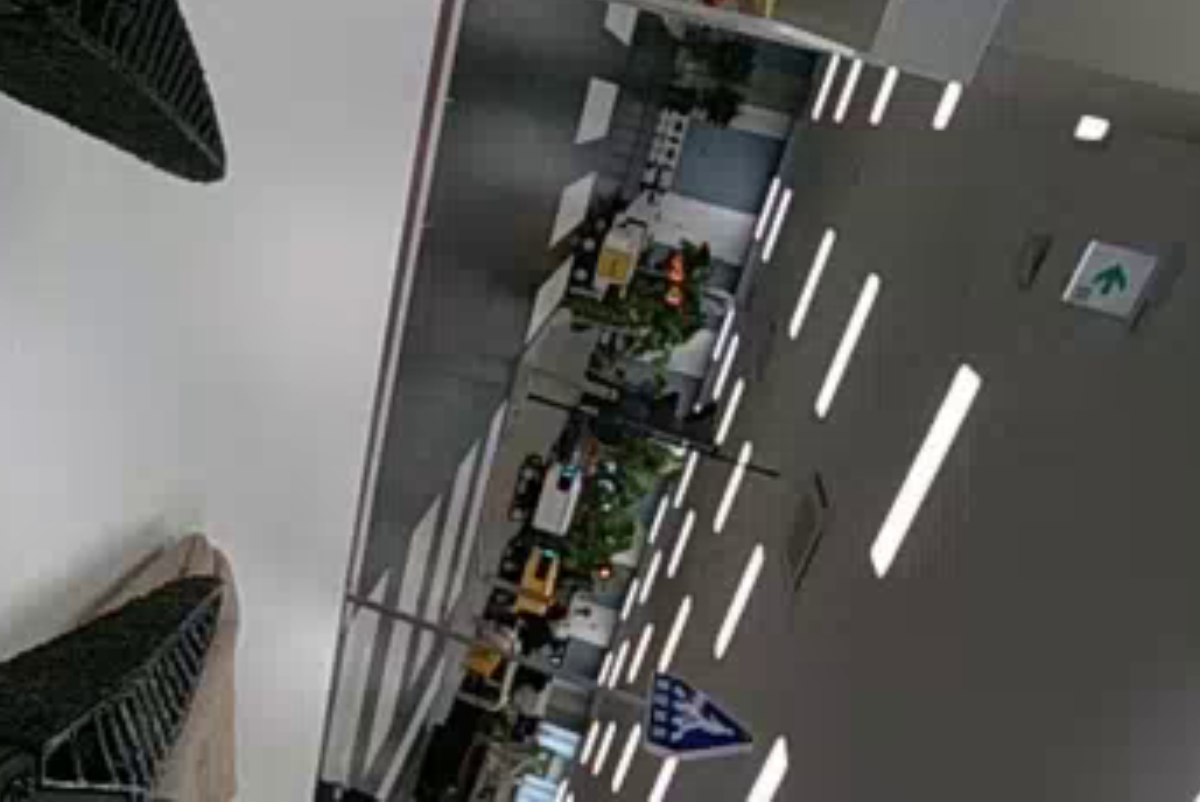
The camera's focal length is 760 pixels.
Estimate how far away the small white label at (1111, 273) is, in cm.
264.8
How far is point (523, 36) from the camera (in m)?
3.848
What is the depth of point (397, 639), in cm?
493.8
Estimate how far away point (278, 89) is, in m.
0.366
